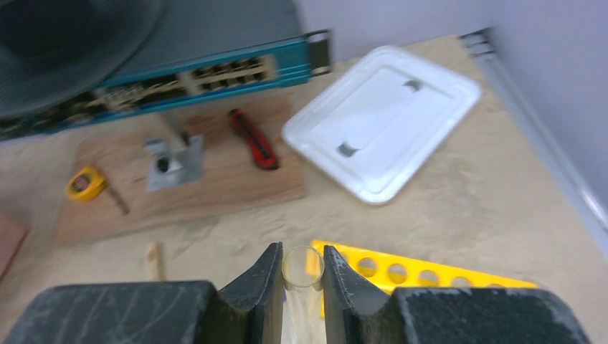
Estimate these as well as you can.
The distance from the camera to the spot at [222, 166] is 0.534 m.
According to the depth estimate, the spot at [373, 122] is 0.531 m from the camera.
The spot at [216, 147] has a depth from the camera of 0.555 m.
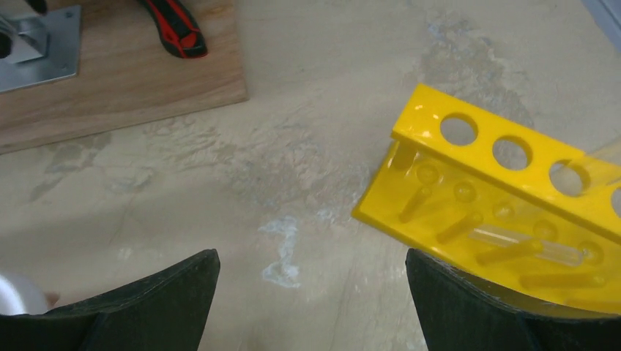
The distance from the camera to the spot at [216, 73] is 0.311 m.
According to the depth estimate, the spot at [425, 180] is 0.256 m from the camera.
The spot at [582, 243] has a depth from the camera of 0.232 m.
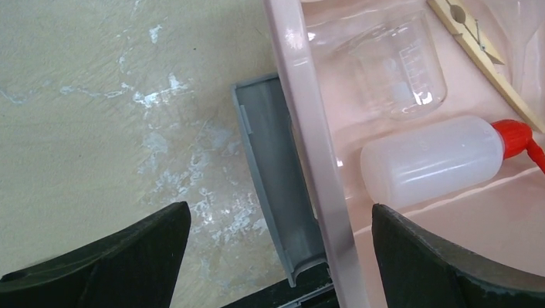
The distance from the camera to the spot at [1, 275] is 0.277 m.
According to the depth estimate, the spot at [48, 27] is 0.242 m from the camera.
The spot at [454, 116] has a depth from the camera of 0.300 m.
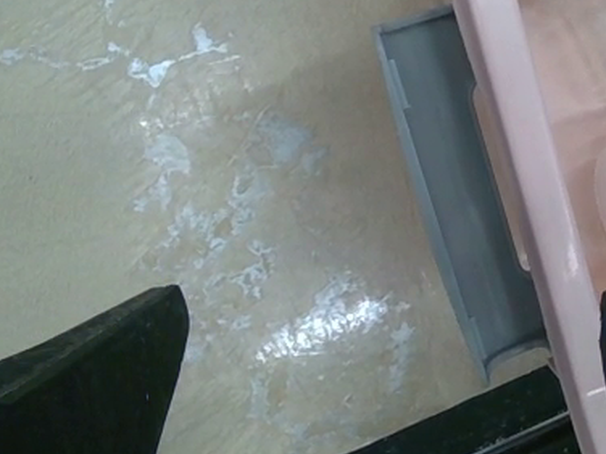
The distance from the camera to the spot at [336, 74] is 0.301 m.
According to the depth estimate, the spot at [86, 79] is 0.301 m from the camera.
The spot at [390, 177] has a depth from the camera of 0.311 m.
